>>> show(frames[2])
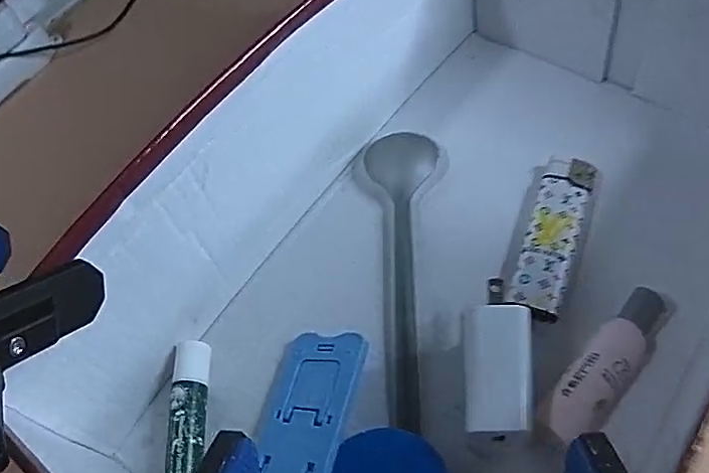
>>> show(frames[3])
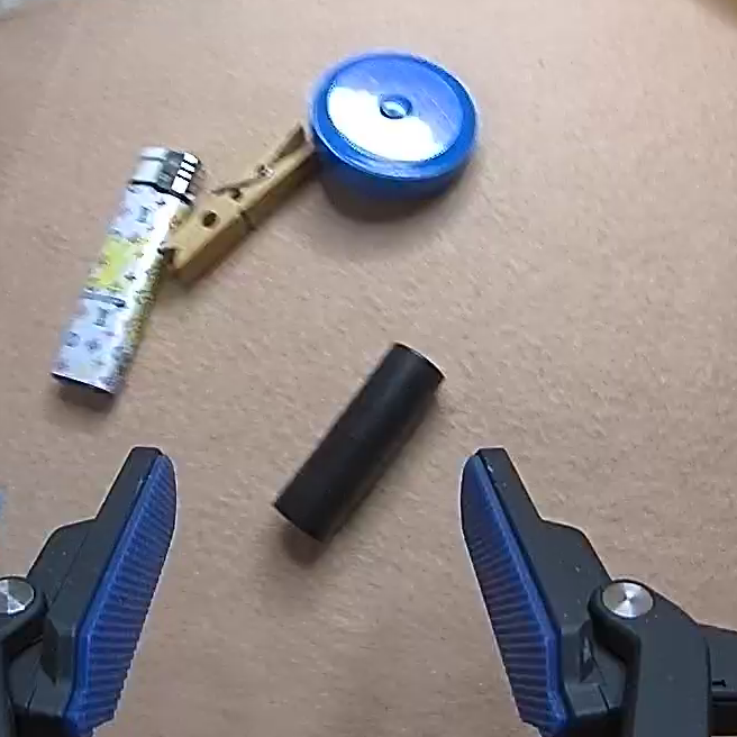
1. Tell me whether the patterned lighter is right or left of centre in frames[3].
Left
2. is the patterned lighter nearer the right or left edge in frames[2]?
Right
